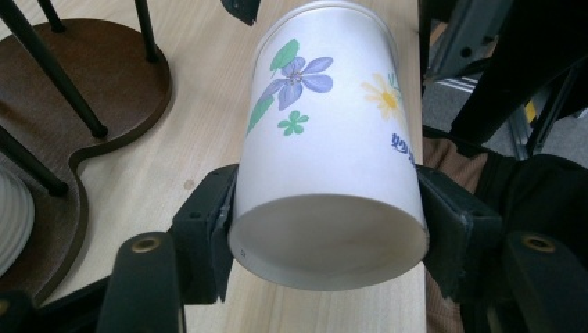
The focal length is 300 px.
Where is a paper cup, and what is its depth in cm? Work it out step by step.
Location: (327, 233)
Edge pixels: (242, 161), (407, 132)
Span in pixels = √((407 − 242)² + (161 − 132)²) = 168 px
Real span ≈ 4.3 cm
Depth = focal length × real span / span in pixels = 300 × 4.3 / 168 = 7.7 cm
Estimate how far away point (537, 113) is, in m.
1.239
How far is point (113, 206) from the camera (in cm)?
16.4
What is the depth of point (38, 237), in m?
0.140
